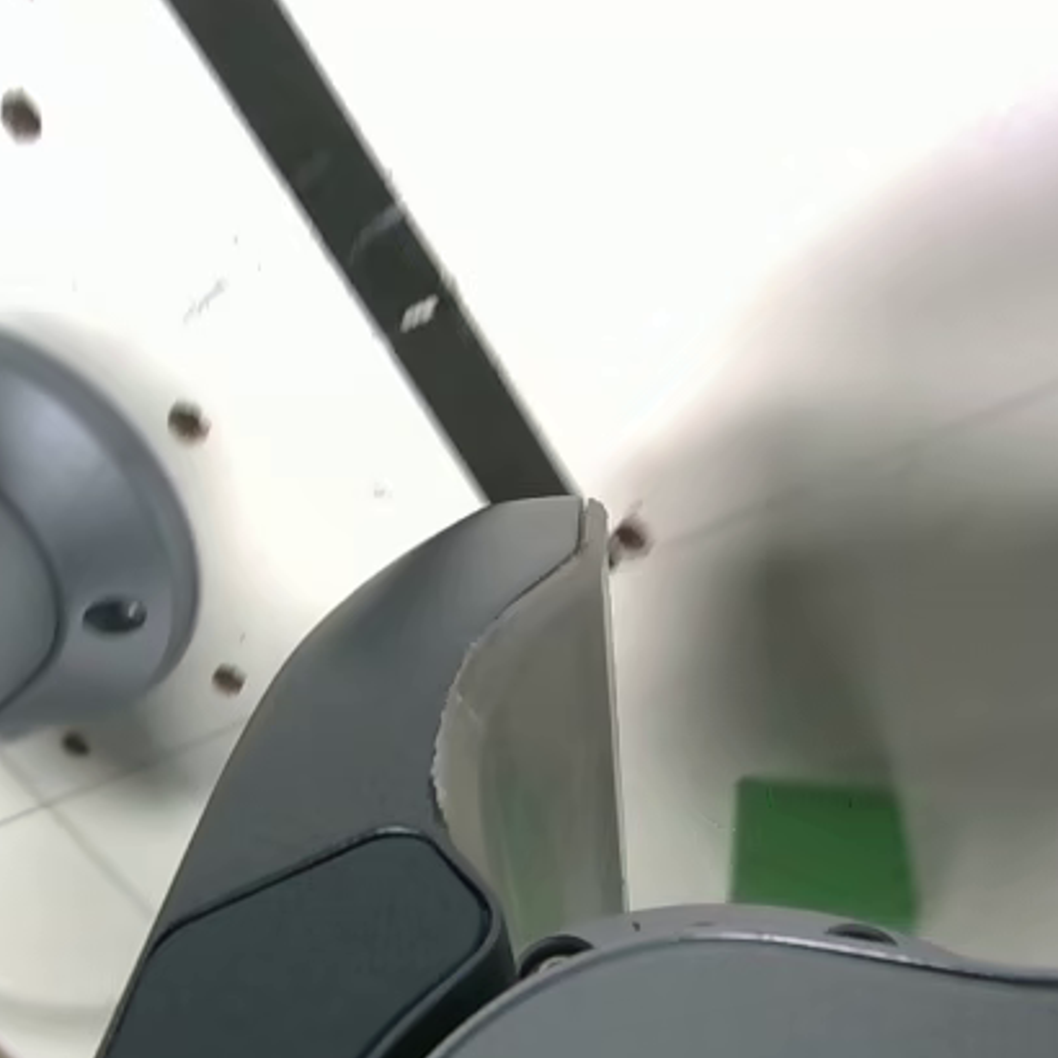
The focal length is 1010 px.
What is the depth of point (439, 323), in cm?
20.7
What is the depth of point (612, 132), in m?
0.184
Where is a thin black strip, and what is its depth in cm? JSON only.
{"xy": [254, 52], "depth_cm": 18.7}
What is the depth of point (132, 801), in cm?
29.0
